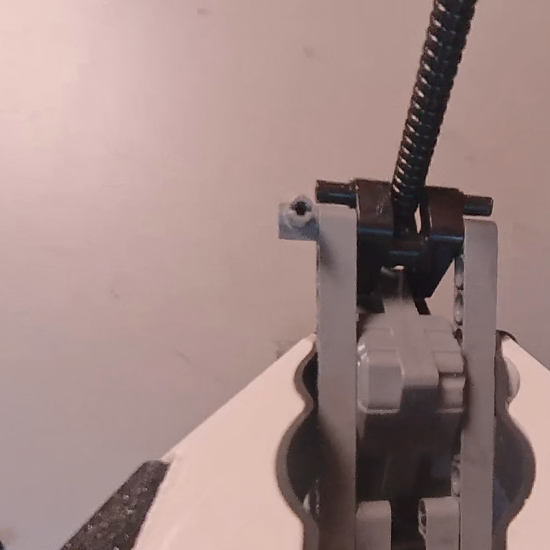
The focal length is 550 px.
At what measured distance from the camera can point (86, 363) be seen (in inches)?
6.60

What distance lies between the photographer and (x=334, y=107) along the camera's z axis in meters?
0.19

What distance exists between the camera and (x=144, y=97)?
18.9 centimetres

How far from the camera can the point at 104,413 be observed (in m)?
0.16

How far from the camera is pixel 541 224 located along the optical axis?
0.589ft

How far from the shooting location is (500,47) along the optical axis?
0.645ft
